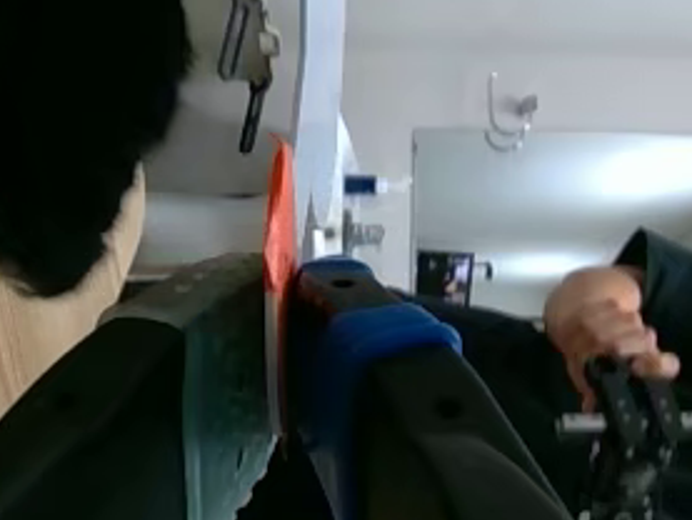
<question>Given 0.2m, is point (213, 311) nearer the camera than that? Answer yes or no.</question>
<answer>Yes.</answer>
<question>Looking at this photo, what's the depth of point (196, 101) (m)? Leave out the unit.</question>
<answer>2.49</answer>
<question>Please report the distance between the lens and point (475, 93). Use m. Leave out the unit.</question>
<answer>2.42</answer>
